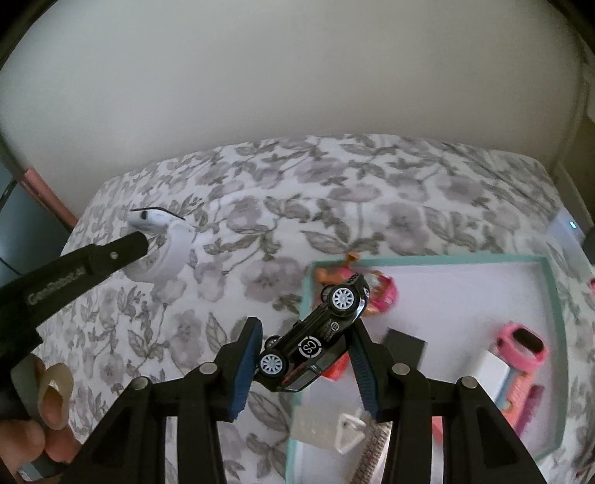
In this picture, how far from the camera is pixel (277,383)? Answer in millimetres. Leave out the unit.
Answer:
95
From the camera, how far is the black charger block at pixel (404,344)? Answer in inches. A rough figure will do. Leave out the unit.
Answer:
7
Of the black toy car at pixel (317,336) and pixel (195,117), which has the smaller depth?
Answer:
black toy car at pixel (317,336)
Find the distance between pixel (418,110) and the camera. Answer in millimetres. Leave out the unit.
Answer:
348
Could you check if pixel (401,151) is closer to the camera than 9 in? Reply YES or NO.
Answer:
NO
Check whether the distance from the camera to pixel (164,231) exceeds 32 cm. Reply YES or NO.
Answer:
NO
